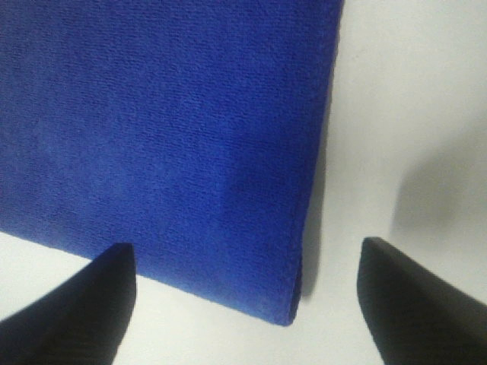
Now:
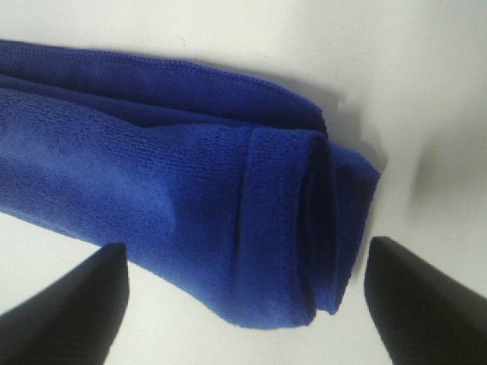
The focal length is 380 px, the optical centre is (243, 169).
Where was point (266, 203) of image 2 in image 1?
moved
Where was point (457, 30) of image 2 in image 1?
out of view
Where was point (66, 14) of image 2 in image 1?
out of view
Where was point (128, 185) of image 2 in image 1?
moved
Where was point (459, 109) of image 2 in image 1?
[438, 78]
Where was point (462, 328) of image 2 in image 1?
on the gripper
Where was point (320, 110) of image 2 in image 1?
moved
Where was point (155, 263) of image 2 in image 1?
moved
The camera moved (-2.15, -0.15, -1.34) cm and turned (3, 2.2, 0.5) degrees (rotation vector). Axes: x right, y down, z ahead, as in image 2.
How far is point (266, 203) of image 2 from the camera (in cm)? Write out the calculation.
In image 1: it moved, so can't triangulate
Depth by eye ≈ 12.6 cm
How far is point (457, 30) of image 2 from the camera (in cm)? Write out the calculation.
In image 1: out of view, so can't triangulate
Depth by eye ≈ 13.3 cm
